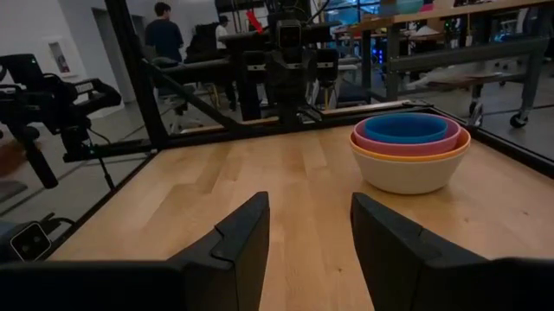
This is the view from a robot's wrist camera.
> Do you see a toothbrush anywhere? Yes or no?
No.
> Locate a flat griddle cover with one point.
No flat griddle cover in this image.
